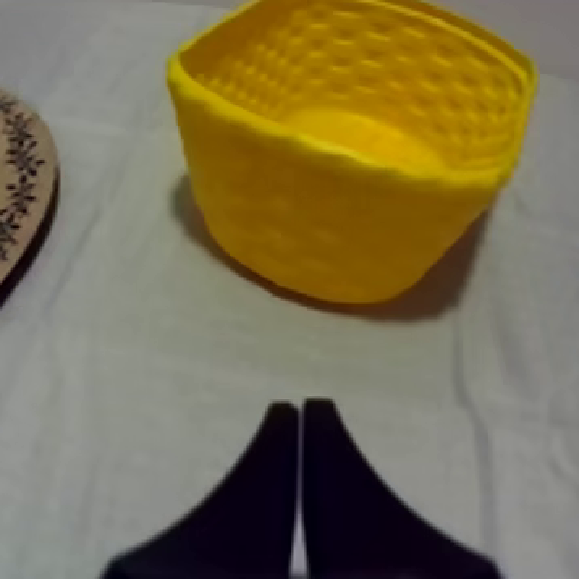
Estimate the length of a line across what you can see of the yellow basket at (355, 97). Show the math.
Physical span ≈ 16.2 cm
Edges: (168, 83), (495, 192)
Span in pixels = √((495 - 168)² + (192 - 83)²) = 345 px
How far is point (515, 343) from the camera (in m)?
0.350
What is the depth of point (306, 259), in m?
0.316
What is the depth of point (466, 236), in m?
0.406
